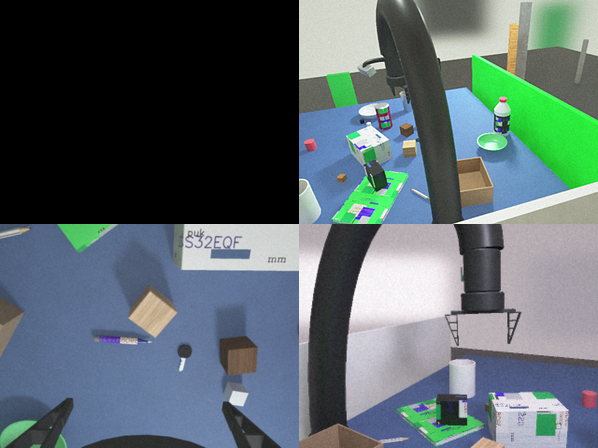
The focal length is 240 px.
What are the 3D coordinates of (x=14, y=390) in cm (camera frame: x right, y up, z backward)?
(-24.0, -9.7, -43.1)

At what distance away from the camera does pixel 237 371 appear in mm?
374

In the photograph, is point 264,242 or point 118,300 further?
point 118,300

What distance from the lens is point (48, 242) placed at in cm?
33.9

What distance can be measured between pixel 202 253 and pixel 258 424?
370 mm

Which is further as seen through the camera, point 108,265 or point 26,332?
point 26,332

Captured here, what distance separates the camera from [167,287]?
0.366 meters

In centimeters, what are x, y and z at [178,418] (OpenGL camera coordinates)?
(5.5, -15.8, -46.2)

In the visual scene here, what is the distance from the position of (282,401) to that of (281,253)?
30.0 centimetres

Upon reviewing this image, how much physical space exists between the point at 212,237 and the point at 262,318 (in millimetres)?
191

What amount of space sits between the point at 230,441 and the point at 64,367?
0.355 metres

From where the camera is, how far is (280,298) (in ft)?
1.235

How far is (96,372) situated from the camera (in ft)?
1.379

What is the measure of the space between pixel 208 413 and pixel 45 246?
0.396 metres

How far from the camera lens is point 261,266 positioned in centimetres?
27.1

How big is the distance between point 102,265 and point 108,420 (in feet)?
0.942

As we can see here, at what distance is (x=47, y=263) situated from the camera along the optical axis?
349mm

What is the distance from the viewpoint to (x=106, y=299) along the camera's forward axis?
0.371 m

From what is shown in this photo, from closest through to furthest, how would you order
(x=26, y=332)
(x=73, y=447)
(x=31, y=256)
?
(x=31, y=256) → (x=26, y=332) → (x=73, y=447)

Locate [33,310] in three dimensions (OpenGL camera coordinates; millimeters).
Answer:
(-181, 40, -376)

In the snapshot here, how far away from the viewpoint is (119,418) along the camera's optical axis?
18.08 inches

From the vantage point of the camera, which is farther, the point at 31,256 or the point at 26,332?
the point at 26,332

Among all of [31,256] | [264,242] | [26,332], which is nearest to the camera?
[264,242]
